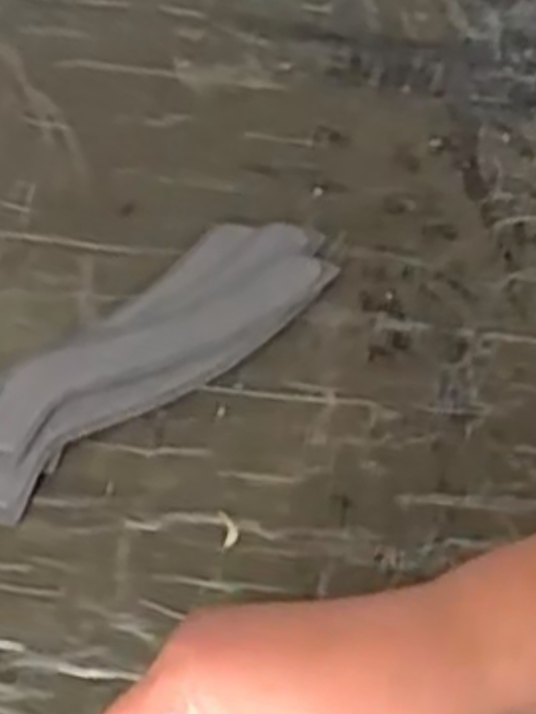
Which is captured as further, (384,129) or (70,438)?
(384,129)

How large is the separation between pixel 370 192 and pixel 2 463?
8.28 inches

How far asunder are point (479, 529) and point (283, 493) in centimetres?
7.4

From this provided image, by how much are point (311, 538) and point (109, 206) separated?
0.628 feet

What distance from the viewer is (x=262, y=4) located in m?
0.65

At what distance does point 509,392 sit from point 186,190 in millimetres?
179

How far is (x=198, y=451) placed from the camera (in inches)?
18.90

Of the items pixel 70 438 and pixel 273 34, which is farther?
pixel 273 34

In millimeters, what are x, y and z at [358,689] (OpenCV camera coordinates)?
(26, 91, 348)

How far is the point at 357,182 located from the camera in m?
0.57

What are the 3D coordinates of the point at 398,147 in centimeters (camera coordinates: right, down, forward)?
(6.3, -10.1, 58.2)

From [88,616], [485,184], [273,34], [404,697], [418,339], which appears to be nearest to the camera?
[404,697]

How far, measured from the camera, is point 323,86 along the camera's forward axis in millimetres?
606

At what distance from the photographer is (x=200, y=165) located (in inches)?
22.57

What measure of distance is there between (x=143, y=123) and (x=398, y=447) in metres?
0.22

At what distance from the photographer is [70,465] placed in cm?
47.7

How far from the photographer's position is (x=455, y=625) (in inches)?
14.02

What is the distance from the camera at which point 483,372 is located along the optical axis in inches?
19.68

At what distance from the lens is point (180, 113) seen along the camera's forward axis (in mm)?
593

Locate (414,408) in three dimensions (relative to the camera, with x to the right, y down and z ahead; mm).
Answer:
(59, 20, 489)

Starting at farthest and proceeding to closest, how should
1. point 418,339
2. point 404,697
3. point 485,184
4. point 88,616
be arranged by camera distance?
point 485,184
point 418,339
point 88,616
point 404,697

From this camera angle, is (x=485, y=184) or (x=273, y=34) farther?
(x=273, y=34)

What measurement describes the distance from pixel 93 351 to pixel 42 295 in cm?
4.6
